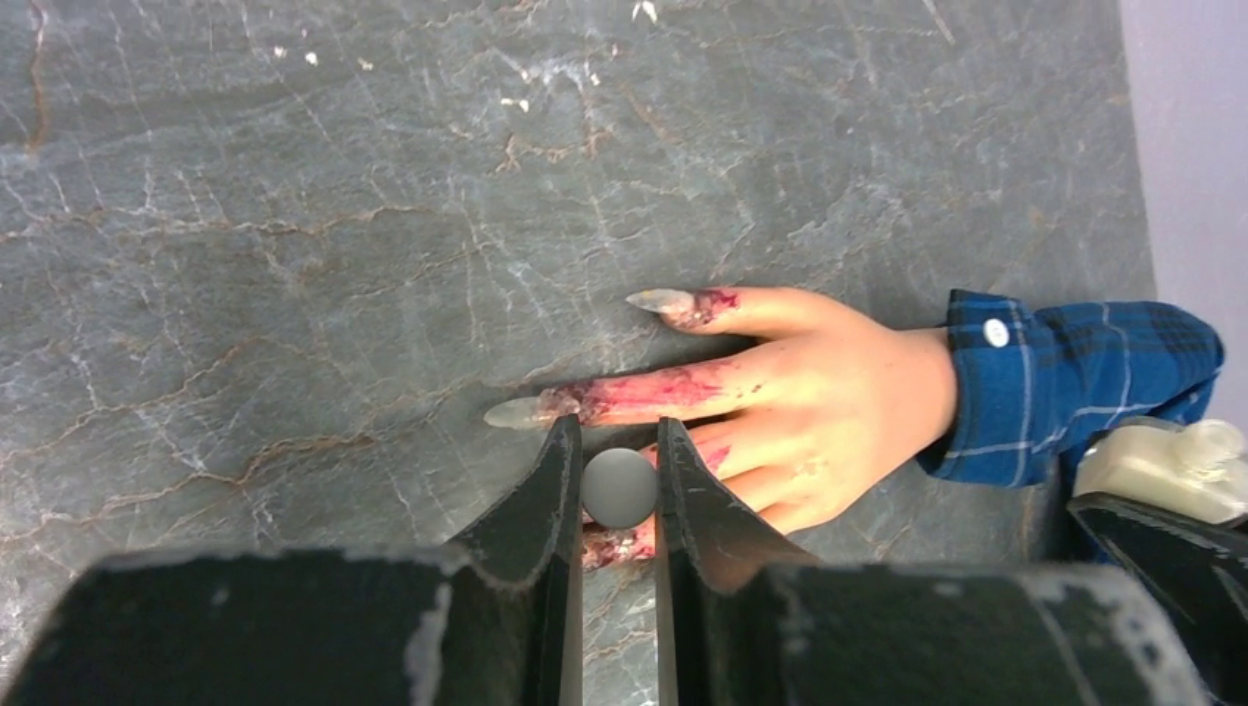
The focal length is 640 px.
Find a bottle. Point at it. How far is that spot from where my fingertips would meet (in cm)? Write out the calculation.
Where the fingertips would meet: at (625, 434), depth ≈ 14.9 cm
Bottle: at (1163, 464), depth ≈ 18.3 cm
Ahead = object depth − fingertip depth = 18.3 − 14.9 = 3.4 cm
Right of the fingertips ≈ 15.5 cm
Down from the fingertips ≈ 1.3 cm
Straight-line distance = √(ahead² + right² + down²) = √(3.4² + 15.5² + 1.3²) = 15.9 cm
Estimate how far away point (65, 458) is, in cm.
12.9
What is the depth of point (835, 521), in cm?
27.4
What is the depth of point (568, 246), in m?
0.205
